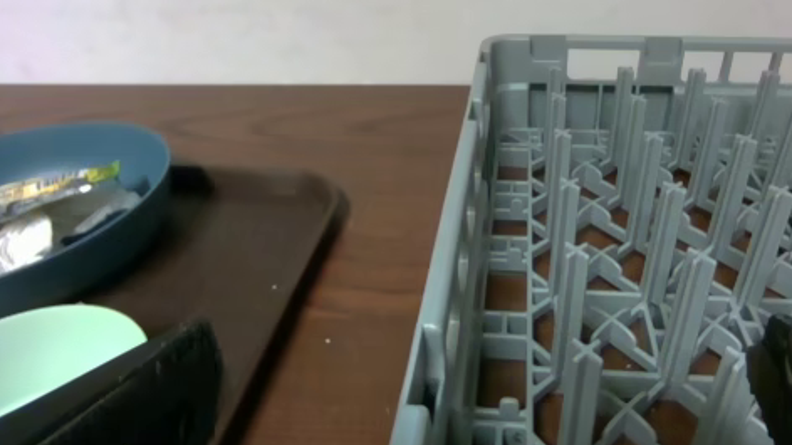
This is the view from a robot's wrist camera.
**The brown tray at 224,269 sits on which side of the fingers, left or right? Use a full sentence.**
Aligning the TCP with the brown tray at 224,269 requires a shift to the left.

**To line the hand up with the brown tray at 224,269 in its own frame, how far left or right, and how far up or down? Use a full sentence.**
The alignment correction needed for the brown tray at 224,269 in gripper coordinates is 0.173 m to the left and 0.144 m down.

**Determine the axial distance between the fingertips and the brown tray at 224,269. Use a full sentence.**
The remaining forward travel before the fingers are even with the brown tray at 224,269 is 0.229 m.

